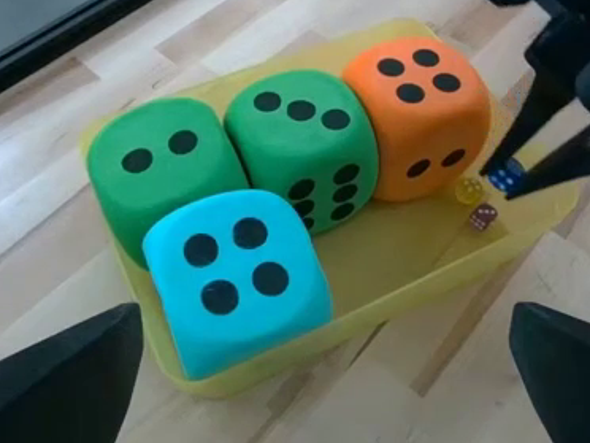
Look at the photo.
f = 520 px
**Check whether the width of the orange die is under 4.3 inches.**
yes

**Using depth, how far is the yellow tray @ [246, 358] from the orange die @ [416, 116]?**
6.7 inches

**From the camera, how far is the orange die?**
11.9 inches

